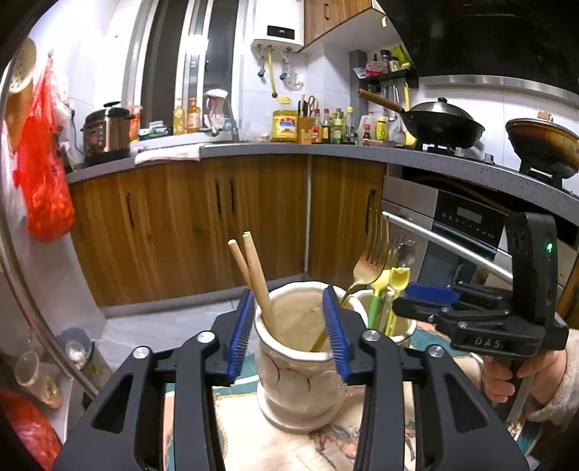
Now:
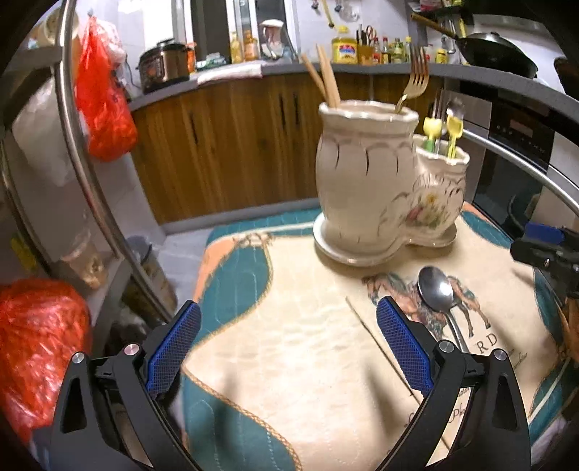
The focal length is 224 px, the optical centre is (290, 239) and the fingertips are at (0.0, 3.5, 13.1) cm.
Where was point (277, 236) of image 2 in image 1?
[224, 396]
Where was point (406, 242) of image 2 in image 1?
[348, 397]
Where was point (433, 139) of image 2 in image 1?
[379, 294]
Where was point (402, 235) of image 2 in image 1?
[344, 393]
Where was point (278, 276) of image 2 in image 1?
[230, 441]
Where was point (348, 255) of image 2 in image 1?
[293, 423]
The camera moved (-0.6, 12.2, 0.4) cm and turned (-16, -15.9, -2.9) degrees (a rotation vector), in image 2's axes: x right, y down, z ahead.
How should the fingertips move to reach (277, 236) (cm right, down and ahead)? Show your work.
Match in image 1: (224, 396)
Lens distortion: too large to triangulate
Depth ≈ 27.0 cm
Right of the camera = (x - centre x) × depth / focal length = (277 - 290) × 27.0 / 224 = -1.6 cm
Down from the camera = (y - centre y) × depth / focal length = (236 - 239) × 27.0 / 224 = -0.4 cm
Offset = (right, down, depth) - fingertips = (-1.6, -0.4, 27.0) - (0.0, 3.5, 13.1) = (-1.6, -3.9, 13.9) cm
Would the fingertips close on that exact spot? no
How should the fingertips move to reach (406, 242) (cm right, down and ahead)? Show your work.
Match in image 1: (348, 397)
Lens distortion: too large to triangulate
Depth ≈ 21.8 cm
Right of the camera ≈ 12.5 cm
Down from the camera ≈ 0.3 cm
Offset = (right, down, depth) - fingertips = (12.5, 0.3, 21.8) - (0.0, 3.5, 13.1) = (12.5, -3.2, 8.7) cm
Would the fingertips close on that exact spot? no
